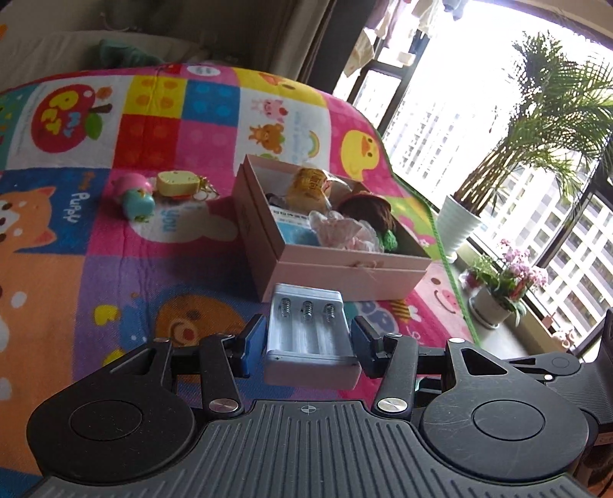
Operator: Find the depth of the blue-and-white pack located at (291, 226). I need it in centimeters. Digits only.
Robot: 30
Operator: How far does the camera sit from the pink box located at (337, 268) (centimeters)? Digits only.
Robot: 26
Operator: Say whether the patterned mat located at (115, 268) sits closer to the lens than the pale pink crumpled fabric located at (341, 230) does. Return a boolean.
Robot: true
Operator: Can you see whether the white battery holder located at (310, 337) or the yellow wrapped packet located at (308, 187) is farther from the camera?
Robot: yellow wrapped packet
Operator: Relative to the camera, is the palm located at (536, 126) farther off than the pink-and-teal toy located at (134, 195)? Return a boolean.
Robot: true
Operator: Measure the straight-line distance from the yellow wrapped packet located at (308, 187) to the pale pink crumpled fabric located at (341, 230). I need it in centimeters. Digits only.
Robot: 9
Operator: For this image, determine the depth of point (409, 127). I need it in centimeters. Digits only.
Robot: 250
